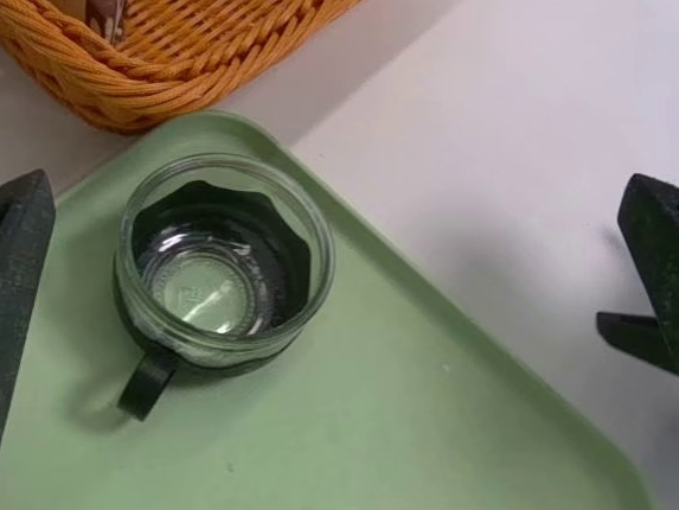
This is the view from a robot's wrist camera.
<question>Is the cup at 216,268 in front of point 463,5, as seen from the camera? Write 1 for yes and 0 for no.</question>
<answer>1</answer>
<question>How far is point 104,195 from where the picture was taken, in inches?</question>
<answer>12.4in</answer>
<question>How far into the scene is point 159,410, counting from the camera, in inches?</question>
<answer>11.2in</answer>
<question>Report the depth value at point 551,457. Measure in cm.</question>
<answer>33.1cm</answer>
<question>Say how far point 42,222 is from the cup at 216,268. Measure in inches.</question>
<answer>7.9in</answer>
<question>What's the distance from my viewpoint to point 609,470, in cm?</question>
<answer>33.5cm</answer>
